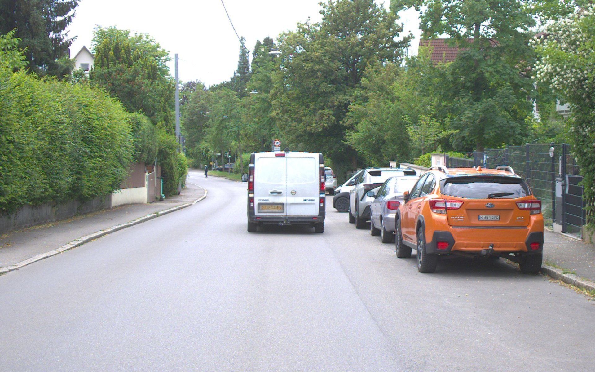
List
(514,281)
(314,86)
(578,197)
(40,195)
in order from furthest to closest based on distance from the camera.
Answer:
(314,86) > (40,195) > (578,197) > (514,281)

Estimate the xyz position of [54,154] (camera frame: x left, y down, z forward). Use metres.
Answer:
(5.63, -0.65, 24.80)

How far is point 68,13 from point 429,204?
21972 millimetres

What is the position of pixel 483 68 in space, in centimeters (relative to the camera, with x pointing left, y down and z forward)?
(-723, -436, 4078)

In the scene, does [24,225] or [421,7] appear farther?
[421,7]

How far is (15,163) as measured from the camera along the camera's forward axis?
20817 millimetres

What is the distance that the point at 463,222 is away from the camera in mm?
15191

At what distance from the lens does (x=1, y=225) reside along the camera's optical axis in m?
21.9

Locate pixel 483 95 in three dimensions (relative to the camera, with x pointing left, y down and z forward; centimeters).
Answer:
(-733, -335, 4134)

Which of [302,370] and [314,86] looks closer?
[302,370]

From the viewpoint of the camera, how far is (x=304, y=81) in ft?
251

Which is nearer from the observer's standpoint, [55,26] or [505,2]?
[55,26]

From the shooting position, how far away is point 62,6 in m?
35.1

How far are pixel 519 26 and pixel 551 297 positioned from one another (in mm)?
29616

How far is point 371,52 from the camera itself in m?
73.9

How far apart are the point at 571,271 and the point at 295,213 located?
32.7 feet

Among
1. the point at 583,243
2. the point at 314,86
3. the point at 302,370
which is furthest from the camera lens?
the point at 314,86

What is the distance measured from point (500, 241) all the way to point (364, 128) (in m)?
56.4

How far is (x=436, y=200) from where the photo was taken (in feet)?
51.8

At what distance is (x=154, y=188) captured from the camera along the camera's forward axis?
153 ft

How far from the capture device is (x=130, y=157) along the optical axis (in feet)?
114

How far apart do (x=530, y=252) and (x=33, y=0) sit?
72.8 feet

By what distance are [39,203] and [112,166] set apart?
7.21 meters
